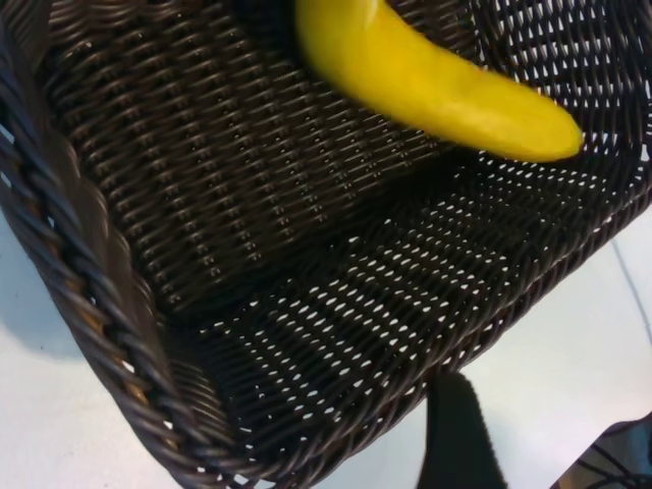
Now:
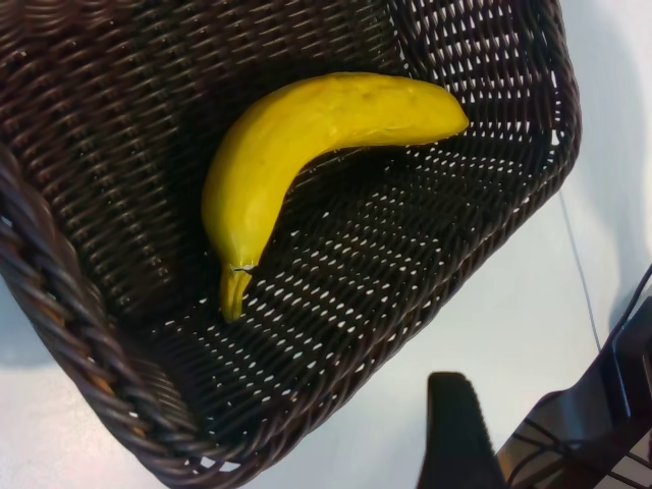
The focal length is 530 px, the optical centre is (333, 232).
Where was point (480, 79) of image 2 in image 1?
[565, 85]
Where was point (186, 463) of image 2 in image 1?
[219, 478]
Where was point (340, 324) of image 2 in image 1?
[392, 342]
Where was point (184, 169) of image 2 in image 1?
[244, 168]
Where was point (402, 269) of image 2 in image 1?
[464, 287]
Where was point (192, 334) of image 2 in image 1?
[239, 338]
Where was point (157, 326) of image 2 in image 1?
[206, 326]
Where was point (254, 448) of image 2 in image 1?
[290, 468]
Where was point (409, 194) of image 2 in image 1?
[478, 204]
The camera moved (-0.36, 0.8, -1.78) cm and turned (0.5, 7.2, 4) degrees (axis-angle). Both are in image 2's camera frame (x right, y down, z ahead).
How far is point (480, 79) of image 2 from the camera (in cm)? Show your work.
Same point in image 1: (565, 85)
Lens distortion: small
Without the rotation = (565, 85) rotated by (-0.5, -7.2, -4) degrees = (479, 83)
Disparity in y = 83 - 79 = 4 px, too small to triangulate
Depth ≈ 37.2 cm
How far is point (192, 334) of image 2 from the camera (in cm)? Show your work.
Same point in image 1: (239, 338)
Lens distortion: small
Without the rotation = (239, 338) rotated by (-0.5, -7.2, -4) degrees = (176, 355)
Disparity in y = 355 - 334 = 21 px
Pixels from centre = 355 - 232 = 123 px
Depth = (focal length · move down - pixels from centre · move ahead) / disparity = (530 · 0.8 - 123 · (-1.78)) / 21 = (424 - (-218.94)) / 21 = 642.94 / 21 = 30.6 cm
